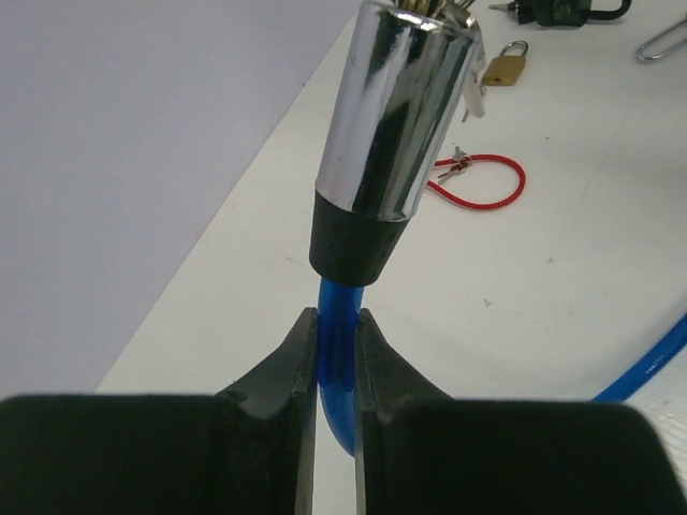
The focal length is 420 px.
In this image, is the point at (x=352, y=72) over 14 cm away from the camera? True or false?
=> false
Does the camera see the point at (x=424, y=64) from a shorter distance than the point at (x=263, y=21)? True or false?
=> true
is the camera less than 70 cm away from the point at (x=69, y=153)
True or false?
=> true
